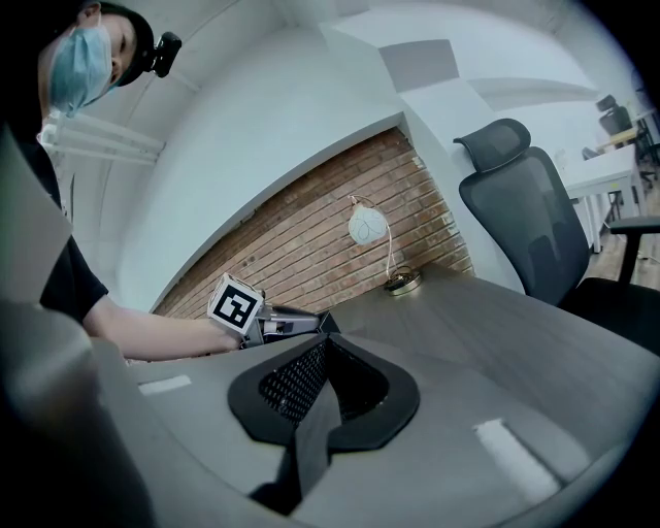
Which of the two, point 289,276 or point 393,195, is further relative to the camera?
point 289,276

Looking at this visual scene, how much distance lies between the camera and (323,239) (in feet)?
2.528

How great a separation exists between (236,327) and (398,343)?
30.8cm

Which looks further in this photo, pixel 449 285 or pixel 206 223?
pixel 206 223

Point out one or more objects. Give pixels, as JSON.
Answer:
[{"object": "bare forearm", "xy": [145, 334]}]

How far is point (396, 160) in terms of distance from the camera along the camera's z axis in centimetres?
64.6

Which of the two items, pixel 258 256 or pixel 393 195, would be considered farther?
pixel 258 256

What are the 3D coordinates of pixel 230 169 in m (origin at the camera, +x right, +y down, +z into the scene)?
(-0.552, -0.498, 0.698)

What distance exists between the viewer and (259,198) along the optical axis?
2.330 ft

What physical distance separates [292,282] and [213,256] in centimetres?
64.5

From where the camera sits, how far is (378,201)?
69.1 cm

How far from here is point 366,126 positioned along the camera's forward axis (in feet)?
1.754

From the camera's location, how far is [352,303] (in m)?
0.695

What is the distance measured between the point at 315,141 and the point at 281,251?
1.865 feet

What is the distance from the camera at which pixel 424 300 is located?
0.397 metres

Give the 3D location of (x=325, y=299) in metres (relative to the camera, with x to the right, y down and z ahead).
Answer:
(-0.029, 0.207, 0.799)

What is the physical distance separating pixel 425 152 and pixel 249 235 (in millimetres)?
1025

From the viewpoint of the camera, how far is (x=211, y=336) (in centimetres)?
20.0
